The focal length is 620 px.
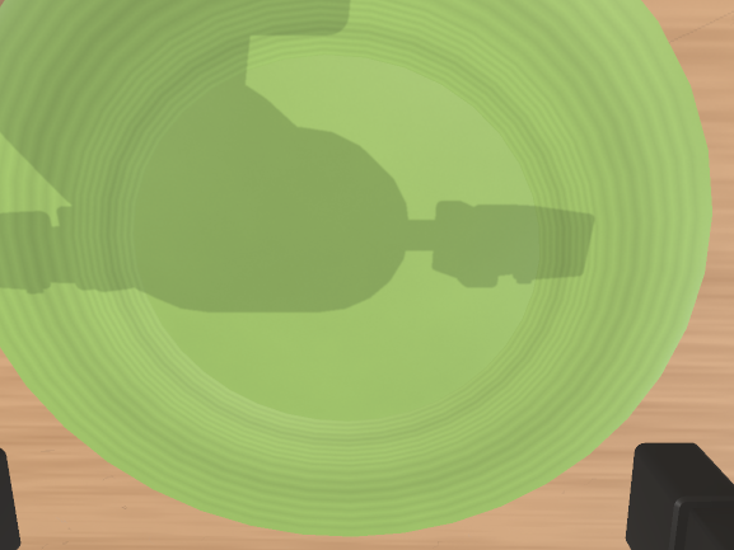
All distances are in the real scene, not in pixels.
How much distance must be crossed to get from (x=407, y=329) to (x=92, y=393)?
0.11 metres

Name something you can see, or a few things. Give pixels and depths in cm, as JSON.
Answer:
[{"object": "plate", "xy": [332, 206], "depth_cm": 18.9}]

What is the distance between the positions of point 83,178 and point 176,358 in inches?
2.70

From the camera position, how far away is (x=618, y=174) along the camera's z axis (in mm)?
173

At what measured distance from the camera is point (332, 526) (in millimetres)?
239

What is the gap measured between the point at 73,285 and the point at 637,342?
0.595 feet

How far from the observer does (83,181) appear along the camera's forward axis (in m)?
0.18

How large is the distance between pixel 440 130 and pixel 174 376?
124 mm

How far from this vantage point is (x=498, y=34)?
0.16 meters

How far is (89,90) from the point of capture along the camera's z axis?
0.17 metres

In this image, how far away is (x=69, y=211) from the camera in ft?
0.61

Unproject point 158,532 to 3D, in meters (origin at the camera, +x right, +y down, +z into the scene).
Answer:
(-0.087, 0.108, 0.264)

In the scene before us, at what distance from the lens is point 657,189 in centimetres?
17.4

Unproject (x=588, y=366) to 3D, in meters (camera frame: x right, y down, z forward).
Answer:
(0.074, 0.031, 0.204)

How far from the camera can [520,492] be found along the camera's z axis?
8.95 inches
